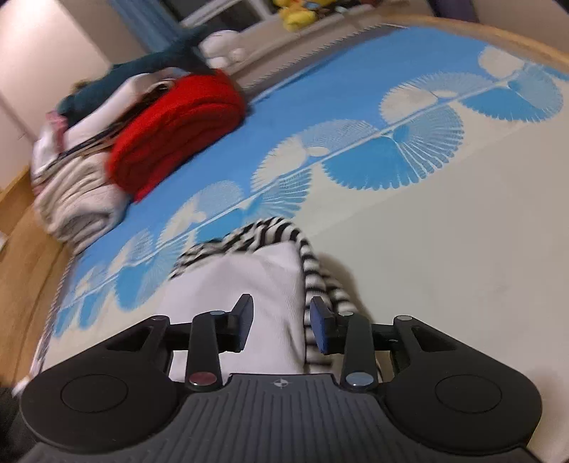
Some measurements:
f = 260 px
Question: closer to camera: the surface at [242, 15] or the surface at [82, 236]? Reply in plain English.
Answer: The nearer one is the surface at [82, 236].

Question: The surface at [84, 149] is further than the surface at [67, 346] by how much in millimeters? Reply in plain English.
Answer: Roughly 230 millimetres farther from the camera.

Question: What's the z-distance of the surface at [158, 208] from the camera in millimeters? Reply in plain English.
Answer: The surface at [158, 208] sits about 785 millimetres away.

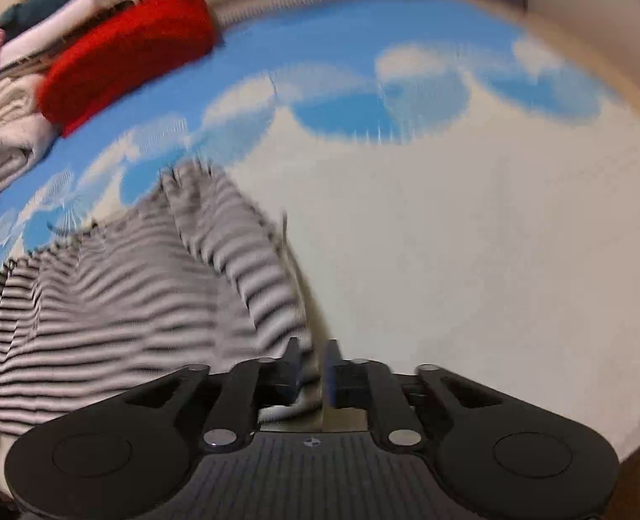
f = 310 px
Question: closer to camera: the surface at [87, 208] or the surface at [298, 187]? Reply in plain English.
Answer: The nearer one is the surface at [298, 187].

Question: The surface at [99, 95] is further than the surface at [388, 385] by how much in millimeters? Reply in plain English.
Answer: Roughly 579 millimetres farther from the camera.

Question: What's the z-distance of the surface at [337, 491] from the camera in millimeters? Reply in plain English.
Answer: The surface at [337, 491] sits about 42 millimetres away.

